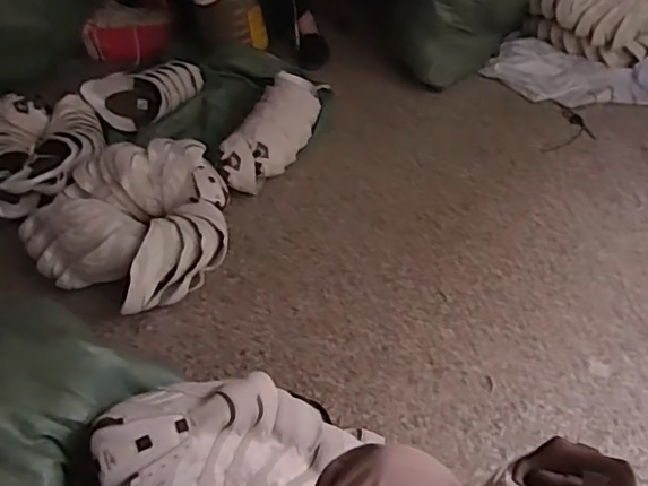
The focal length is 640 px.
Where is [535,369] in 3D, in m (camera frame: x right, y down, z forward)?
(0.348, 0.207, 1.049)

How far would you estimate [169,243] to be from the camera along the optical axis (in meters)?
1.165

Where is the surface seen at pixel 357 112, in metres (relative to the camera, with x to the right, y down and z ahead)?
(0.090, -0.347, 1.694)

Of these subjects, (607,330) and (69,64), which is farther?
(69,64)

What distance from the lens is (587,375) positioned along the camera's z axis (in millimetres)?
1024

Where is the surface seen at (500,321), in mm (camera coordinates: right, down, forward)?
(311, 139, 1125)

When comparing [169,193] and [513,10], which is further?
[513,10]

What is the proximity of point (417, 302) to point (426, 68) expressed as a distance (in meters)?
0.800

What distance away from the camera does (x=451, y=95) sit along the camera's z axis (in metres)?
1.698

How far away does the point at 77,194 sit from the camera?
131.9 cm

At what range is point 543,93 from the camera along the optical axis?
1.674 meters

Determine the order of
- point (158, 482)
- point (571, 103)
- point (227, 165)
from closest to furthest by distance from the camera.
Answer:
point (158, 482)
point (227, 165)
point (571, 103)

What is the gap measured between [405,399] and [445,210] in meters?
0.482

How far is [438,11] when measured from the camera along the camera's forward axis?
5.381ft

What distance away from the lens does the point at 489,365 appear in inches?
41.89

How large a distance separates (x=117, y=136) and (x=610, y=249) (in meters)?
1.171

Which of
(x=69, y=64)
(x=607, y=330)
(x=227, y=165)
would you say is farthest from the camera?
(x=69, y=64)

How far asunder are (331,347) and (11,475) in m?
0.560

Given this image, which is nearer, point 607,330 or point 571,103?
point 607,330

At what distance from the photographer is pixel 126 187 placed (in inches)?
50.91

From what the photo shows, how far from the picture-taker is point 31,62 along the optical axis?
1.780 m

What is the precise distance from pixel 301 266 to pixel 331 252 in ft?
0.235

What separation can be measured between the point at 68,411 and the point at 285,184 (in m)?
0.810
